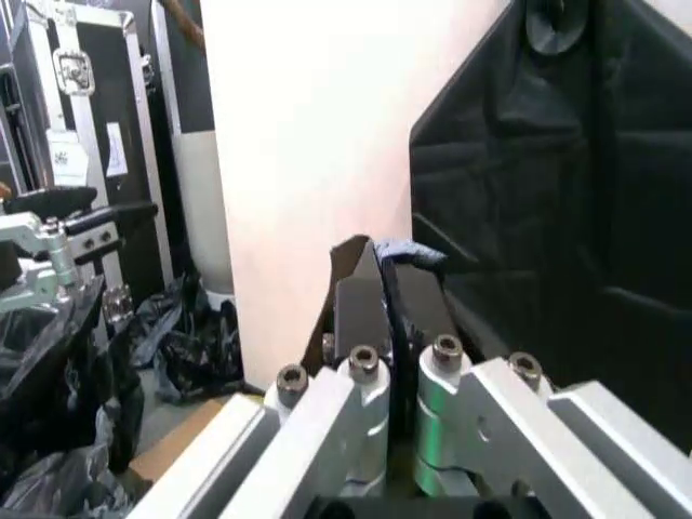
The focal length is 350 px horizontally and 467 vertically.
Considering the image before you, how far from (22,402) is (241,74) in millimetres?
600

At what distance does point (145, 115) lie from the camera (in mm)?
1002

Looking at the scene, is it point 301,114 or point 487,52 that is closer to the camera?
point 487,52

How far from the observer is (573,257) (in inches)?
15.33

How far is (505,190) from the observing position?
0.409m

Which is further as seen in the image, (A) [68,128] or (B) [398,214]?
(A) [68,128]

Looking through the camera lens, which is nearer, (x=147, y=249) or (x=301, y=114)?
(x=301, y=114)

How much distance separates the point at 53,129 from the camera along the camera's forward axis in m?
0.848

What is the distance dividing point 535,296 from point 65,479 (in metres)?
0.665

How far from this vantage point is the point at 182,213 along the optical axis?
3.849 ft

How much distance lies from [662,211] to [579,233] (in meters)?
0.074

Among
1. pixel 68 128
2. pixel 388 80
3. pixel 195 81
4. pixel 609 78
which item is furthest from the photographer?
pixel 195 81

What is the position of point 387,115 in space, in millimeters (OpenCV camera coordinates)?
(61, -156, 504)

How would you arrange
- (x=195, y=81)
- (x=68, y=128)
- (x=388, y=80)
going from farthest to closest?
1. (x=195, y=81)
2. (x=68, y=128)
3. (x=388, y=80)

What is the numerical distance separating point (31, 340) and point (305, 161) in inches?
23.78

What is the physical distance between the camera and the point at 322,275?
0.629m

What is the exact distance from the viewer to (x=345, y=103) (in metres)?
0.539

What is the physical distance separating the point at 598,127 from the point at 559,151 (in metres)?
0.038

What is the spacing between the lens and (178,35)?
46.85 inches

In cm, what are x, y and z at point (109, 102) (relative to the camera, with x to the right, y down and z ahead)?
(-63.0, -31.8, 93.1)

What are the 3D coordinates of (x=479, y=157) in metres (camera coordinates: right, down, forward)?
(0.157, -0.090, 0.409)

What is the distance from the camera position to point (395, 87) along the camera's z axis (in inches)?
19.28

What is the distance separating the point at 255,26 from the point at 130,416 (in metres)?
0.663
